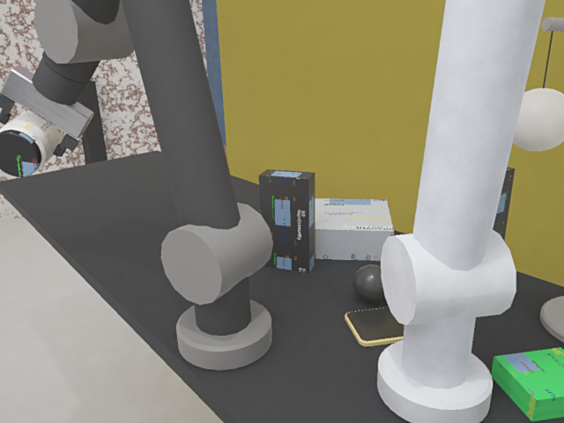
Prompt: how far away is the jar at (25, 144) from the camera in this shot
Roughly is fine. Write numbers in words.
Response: Seventy-one centimetres

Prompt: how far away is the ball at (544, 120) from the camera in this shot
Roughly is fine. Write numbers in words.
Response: Fifty-one centimetres

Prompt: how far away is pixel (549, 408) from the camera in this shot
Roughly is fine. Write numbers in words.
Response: Fifty-one centimetres

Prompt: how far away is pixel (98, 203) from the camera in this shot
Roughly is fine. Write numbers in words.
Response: One hundred twenty centimetres

